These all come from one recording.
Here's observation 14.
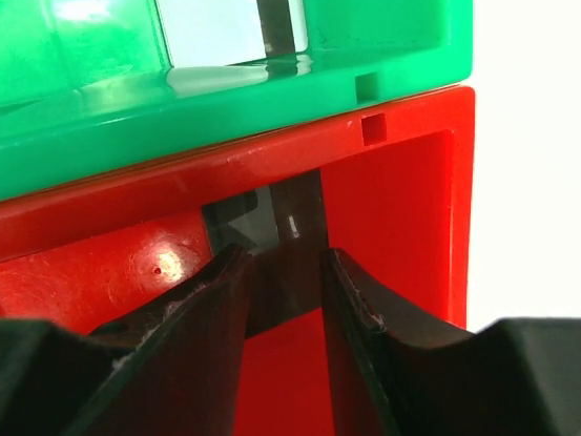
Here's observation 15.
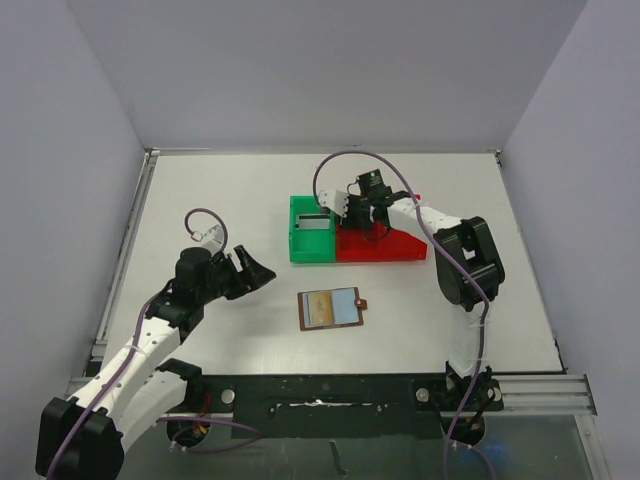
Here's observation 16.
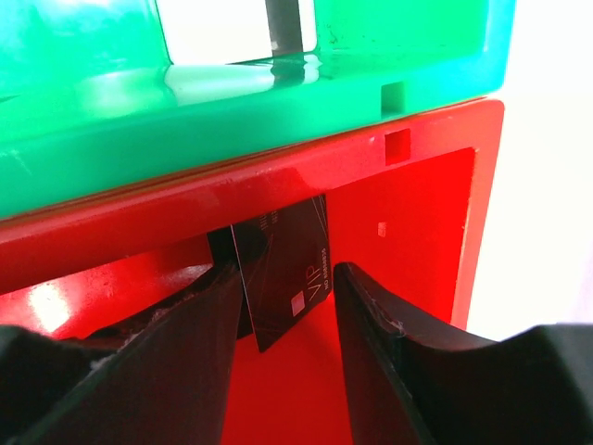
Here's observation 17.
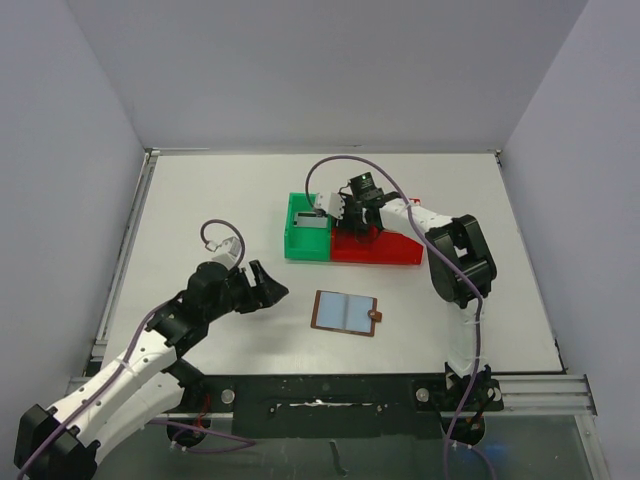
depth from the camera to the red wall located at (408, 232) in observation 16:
117 millimeters
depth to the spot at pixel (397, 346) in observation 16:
63 millimeters
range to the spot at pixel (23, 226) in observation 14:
71 millimeters
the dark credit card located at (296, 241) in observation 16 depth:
156 millimeters
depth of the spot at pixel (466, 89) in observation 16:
82 millimeters
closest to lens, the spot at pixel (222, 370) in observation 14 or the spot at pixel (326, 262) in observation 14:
the spot at pixel (222, 370) in observation 14
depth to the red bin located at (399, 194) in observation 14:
129 millimeters
